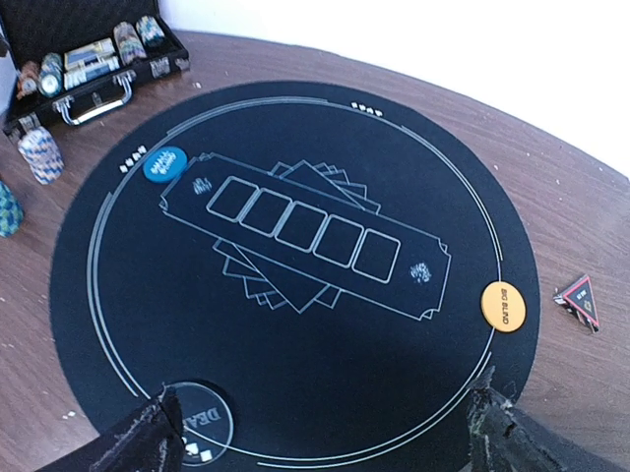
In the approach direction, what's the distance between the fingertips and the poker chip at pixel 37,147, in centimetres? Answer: 21.4 cm.
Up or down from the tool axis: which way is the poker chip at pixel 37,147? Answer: Up.
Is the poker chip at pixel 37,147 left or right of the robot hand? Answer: Left.
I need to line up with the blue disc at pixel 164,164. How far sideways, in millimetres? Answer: Left 164 mm.
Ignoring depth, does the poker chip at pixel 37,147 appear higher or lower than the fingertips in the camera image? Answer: Higher.
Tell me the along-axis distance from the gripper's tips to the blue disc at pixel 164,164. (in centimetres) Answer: 25.8 cm.
